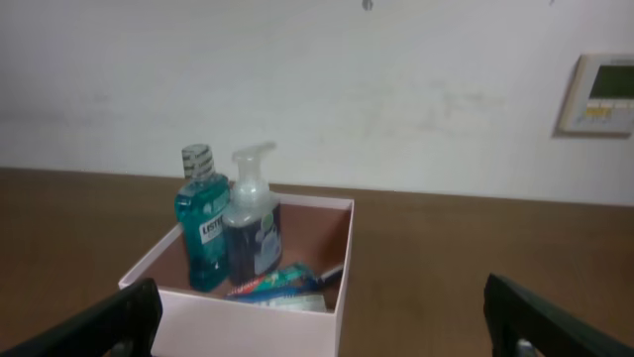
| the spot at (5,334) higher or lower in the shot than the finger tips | Lower. |
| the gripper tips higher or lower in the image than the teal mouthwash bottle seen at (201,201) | Lower. |
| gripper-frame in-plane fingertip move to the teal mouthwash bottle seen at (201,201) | 12cm to the left / 10cm down. |
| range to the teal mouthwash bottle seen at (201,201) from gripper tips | 28cm. |
